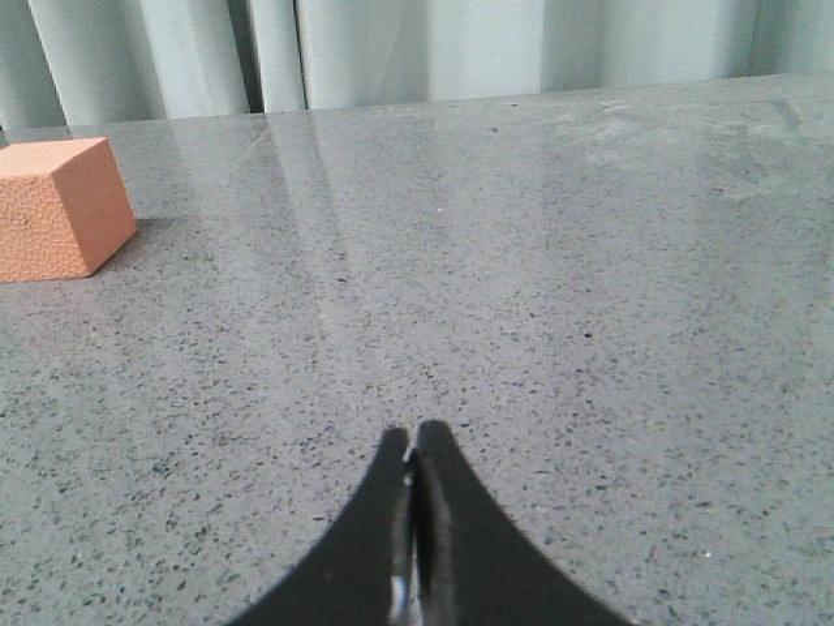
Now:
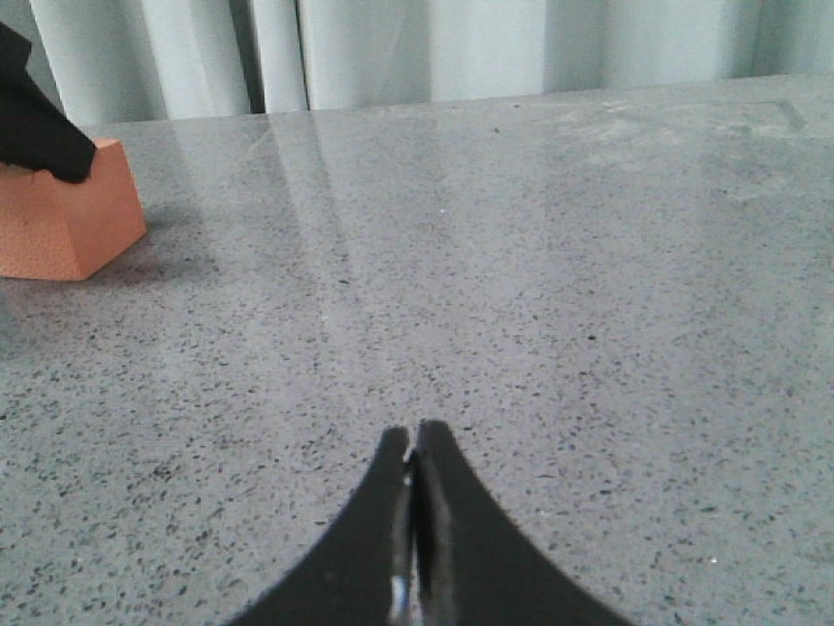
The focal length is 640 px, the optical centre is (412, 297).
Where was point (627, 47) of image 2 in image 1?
[624, 47]
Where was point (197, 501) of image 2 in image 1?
[196, 497]
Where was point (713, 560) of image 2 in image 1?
[707, 554]
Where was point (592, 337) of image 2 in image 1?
[588, 334]
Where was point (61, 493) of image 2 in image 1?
[61, 490]
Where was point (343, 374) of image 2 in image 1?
[341, 372]
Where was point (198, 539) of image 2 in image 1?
[197, 535]
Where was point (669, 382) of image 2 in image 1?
[664, 379]
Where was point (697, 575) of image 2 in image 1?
[691, 569]
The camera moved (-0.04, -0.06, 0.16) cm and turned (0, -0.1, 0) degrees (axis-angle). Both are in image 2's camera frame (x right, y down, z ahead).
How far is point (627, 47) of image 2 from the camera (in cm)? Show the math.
Match in image 1: (624, 47)
Lens distortion: small
With the camera's turn undone = (624, 47) rotated by (0, 0.1, 0) degrees = (625, 47)
Disparity in x = 625 - 627 = -2 px, too small to triangulate
Depth ≈ 61.0 cm
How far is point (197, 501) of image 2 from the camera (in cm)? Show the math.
Match in image 1: (196, 497)
Lens distortion: small
With the camera's turn undone = (196, 497) rotated by (0, 0.1, 0) degrees = (197, 497)
Disparity in y = 497 - 501 = -4 px, too small to triangulate
Depth ≈ 20.5 cm
